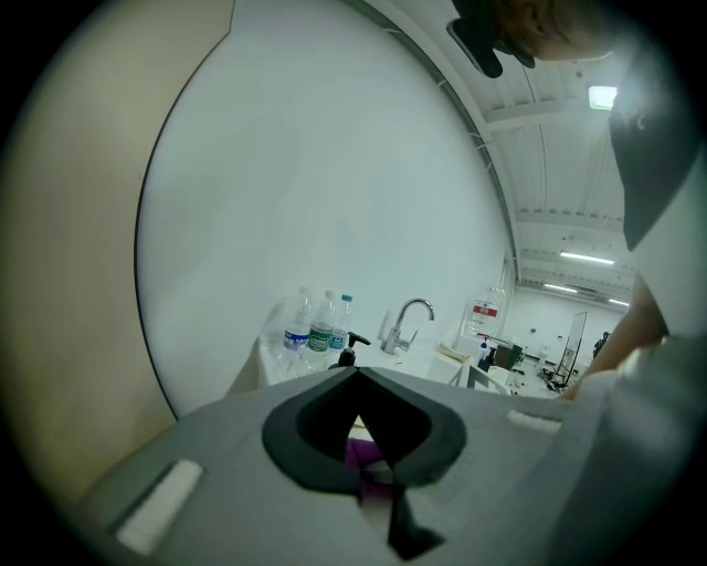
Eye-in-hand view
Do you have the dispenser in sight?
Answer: yes
